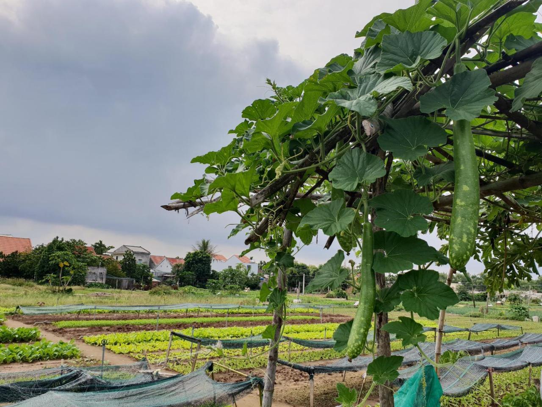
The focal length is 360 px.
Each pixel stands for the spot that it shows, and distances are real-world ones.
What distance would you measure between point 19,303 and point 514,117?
2044 centimetres

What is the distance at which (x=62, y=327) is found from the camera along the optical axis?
1286 cm

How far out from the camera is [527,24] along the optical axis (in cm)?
106

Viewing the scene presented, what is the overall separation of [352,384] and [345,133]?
757 cm

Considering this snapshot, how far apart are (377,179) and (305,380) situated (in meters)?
7.95

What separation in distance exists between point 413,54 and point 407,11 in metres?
0.16

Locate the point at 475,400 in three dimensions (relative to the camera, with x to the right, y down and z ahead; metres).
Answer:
(3.44, 3.31, 6.06)

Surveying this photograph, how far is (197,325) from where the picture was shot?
1454cm

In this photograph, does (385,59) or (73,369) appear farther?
(73,369)

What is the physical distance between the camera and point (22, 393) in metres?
4.00

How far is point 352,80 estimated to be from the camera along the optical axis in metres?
1.02

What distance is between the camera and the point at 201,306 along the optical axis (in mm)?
15305

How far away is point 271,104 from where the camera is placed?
1.24 meters

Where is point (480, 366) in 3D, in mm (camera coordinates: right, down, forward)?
(3390, 2638, 5809)

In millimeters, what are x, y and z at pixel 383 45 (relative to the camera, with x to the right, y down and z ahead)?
(262, -365, 833)

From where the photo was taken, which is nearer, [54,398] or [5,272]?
[54,398]

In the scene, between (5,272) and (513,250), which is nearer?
(513,250)

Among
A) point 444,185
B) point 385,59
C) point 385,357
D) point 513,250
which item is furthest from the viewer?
point 513,250

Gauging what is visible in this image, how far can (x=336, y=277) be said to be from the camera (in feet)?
3.41

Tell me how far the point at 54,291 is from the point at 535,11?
83.7ft

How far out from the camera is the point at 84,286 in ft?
92.2

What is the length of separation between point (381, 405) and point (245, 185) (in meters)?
0.88

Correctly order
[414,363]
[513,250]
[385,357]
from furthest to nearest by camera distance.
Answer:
[414,363] > [513,250] > [385,357]
